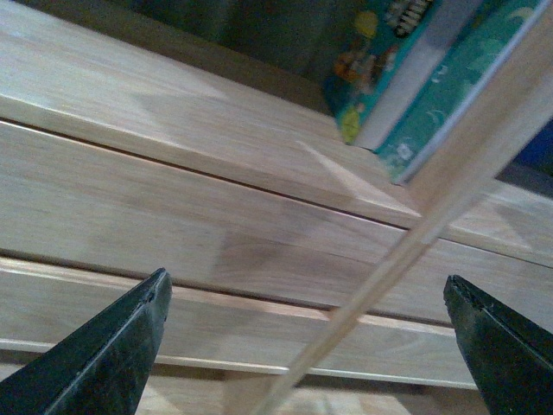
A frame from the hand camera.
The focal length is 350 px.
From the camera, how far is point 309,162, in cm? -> Approximately 32.0 centimeters.
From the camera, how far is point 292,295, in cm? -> Approximately 38.4 centimeters.
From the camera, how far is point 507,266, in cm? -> Approximately 39.2 centimeters.
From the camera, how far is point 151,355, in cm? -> Approximately 8.9 centimeters.
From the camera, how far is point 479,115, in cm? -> Approximately 28.7 centimeters.
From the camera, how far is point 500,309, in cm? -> Approximately 8.2 centimeters.
